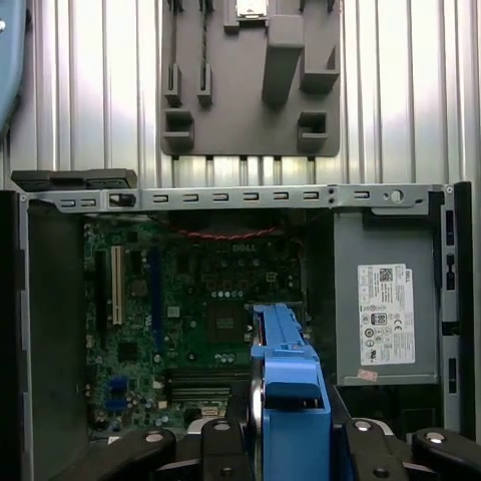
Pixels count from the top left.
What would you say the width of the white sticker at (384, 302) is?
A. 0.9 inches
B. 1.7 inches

B. 1.7 inches

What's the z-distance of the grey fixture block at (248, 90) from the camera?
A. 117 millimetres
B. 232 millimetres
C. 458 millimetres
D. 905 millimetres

C. 458 millimetres

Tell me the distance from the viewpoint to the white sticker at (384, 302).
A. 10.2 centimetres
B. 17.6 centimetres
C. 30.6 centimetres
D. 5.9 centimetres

C. 30.6 centimetres

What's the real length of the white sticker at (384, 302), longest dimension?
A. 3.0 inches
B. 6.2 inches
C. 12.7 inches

A. 3.0 inches

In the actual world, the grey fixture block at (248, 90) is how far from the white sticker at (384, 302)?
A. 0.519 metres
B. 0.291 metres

B. 0.291 metres

